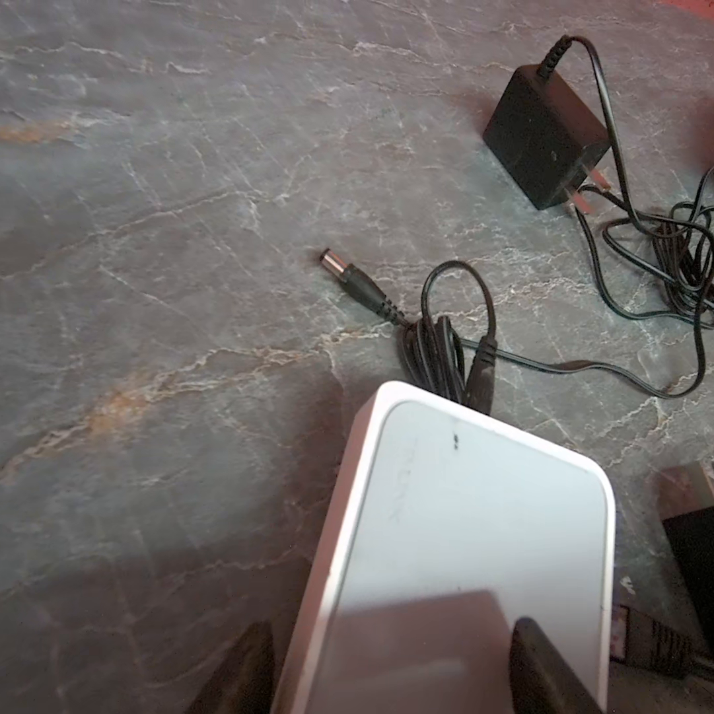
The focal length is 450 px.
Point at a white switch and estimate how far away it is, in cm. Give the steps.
Position in the image: (464, 522)
Opposite edges: (309, 579), (608, 667)
Size in the image = √((608 − 309)² + (667 − 579)²) = 312 px
True size ≈ 7.0 cm
Distance from the camera = focal length × true size / size in the image = 450 × 7.0 / 312 = 10.1 cm
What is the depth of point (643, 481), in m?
0.17
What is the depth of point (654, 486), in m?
0.17
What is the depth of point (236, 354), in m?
0.14
